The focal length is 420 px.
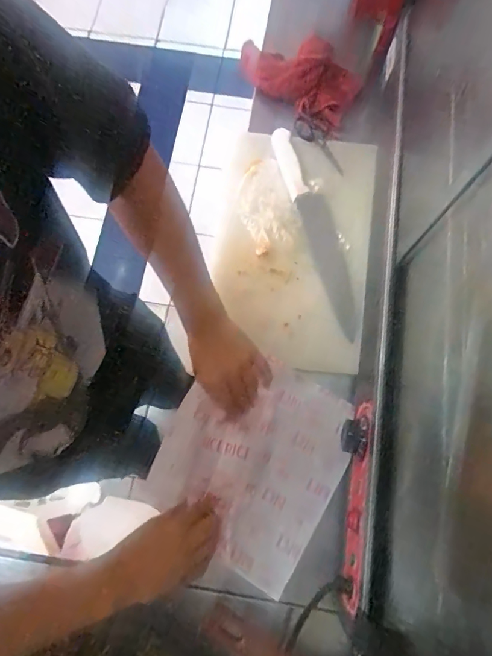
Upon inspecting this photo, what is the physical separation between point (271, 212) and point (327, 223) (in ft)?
0.31

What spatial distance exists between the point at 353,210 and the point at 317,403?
31.8 centimetres

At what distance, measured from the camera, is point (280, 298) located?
0.65m

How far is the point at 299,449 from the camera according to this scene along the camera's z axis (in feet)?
1.98

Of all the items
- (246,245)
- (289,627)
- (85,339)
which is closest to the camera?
(85,339)

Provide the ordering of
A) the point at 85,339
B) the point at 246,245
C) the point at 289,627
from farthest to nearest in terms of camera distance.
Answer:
the point at 246,245 > the point at 289,627 > the point at 85,339

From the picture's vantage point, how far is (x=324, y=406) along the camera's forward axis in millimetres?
621

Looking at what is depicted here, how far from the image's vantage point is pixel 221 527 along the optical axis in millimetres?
553

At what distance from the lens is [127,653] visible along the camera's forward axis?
0.49m

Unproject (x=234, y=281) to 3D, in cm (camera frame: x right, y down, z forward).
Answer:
(-1.7, -7.3, 65.2)

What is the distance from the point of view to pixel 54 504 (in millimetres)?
1053

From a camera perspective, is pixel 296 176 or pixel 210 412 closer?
pixel 210 412

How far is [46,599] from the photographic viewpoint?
16.91 inches

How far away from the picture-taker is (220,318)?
555mm

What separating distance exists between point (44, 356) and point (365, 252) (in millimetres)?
499

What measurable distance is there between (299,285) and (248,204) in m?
0.15

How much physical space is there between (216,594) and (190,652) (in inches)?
2.89

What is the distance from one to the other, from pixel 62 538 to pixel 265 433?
23.96 inches

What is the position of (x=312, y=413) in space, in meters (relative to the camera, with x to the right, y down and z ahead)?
(0.098, 0.126, 0.618)

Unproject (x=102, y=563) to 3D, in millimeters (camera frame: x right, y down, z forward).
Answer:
(-162, 267, 475)

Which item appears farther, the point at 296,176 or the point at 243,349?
the point at 296,176

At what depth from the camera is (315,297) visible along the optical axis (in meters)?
0.65

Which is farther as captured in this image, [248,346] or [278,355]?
[278,355]
